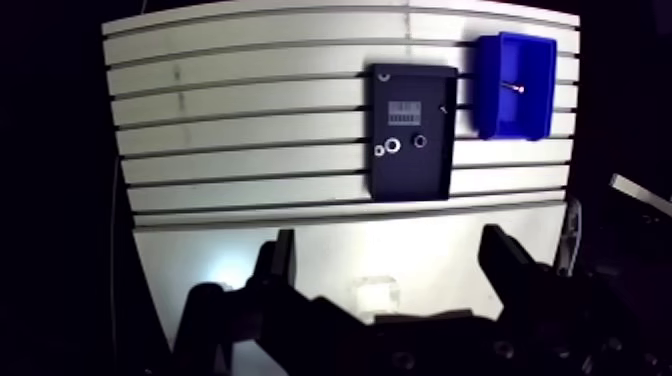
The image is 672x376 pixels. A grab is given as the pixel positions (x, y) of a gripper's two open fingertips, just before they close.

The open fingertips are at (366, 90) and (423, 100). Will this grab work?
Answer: Yes

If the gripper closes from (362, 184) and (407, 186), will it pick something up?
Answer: No

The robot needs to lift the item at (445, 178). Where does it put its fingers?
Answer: [[363, 133], [410, 133]]

